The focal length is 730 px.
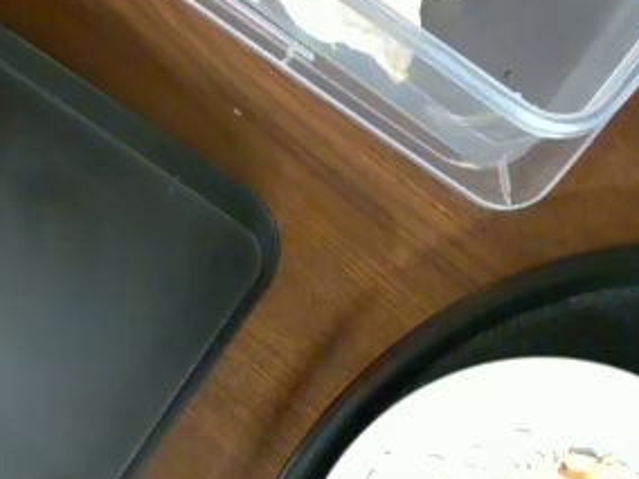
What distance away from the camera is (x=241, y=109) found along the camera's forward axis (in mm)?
302

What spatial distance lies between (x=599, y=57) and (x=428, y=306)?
0.124 metres

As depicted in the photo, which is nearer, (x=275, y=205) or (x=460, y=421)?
(x=460, y=421)

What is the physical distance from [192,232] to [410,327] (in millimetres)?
95

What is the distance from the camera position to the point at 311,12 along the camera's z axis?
292mm

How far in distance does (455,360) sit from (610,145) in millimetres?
110

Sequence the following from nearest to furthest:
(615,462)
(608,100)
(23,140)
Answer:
(608,100) < (615,462) < (23,140)

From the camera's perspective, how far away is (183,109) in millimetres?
303

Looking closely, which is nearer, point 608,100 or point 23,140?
point 608,100

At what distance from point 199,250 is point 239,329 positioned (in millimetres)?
35

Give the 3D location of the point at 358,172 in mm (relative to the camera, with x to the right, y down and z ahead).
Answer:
(16, -27, 298)

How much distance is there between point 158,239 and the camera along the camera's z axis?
0.294 metres

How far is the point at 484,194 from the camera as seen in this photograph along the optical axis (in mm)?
292

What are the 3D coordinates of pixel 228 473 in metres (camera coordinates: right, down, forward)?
(-0.036, 0.092, 0.285)

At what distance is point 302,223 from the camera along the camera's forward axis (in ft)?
0.971

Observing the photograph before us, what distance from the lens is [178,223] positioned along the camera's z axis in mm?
294

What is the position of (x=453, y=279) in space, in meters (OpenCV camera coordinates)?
(0.054, 0.016, 0.292)

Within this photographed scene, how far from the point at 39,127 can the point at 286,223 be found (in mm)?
107

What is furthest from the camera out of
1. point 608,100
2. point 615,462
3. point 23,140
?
point 23,140

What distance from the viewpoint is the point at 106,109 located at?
29.1cm

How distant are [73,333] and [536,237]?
18.9 cm

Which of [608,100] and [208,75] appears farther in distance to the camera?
[208,75]

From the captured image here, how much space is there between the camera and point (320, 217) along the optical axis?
296 mm
